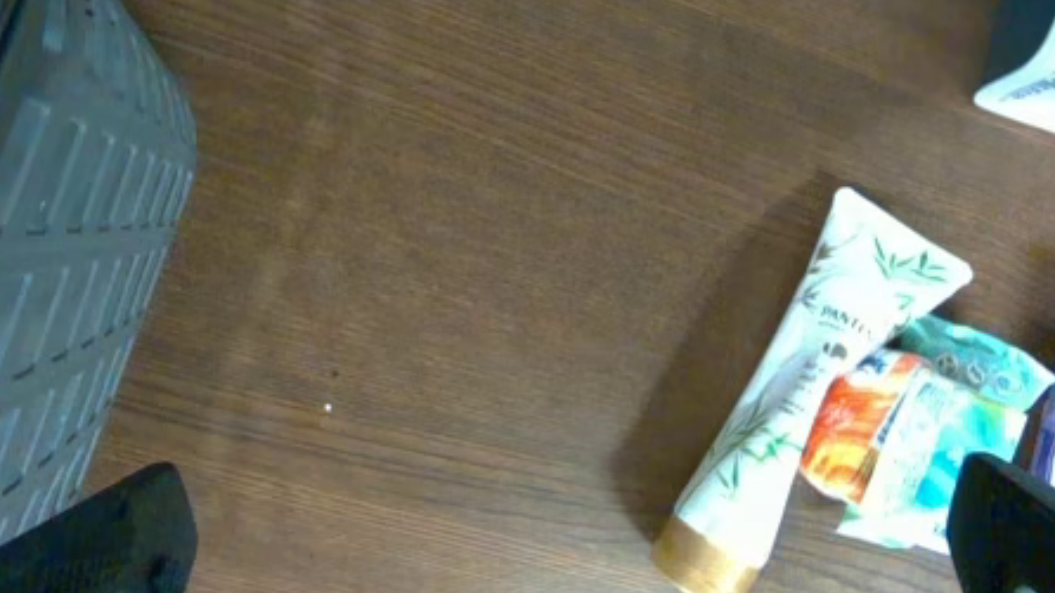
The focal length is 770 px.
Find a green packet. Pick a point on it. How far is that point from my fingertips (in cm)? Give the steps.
Where the fingertips would meet: pixel (570, 504), depth ≈ 9.5 cm
Green packet: pixel (971, 357), depth ≈ 39.0 cm
Ahead = object depth - fingertip depth = 39.0 - 9.5 = 29.5 cm
Right of the fingertips ≈ 20.2 cm
Down from the fingertips ≈ 3.0 cm
Distance = √(ahead² + right² + down²) = √(29.5² + 20.2² + 3.0²) = 35.9 cm
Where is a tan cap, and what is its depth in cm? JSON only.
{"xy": [708, 572], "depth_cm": 35.6}
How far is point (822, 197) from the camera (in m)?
0.414
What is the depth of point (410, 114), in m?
0.371
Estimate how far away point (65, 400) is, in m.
0.229
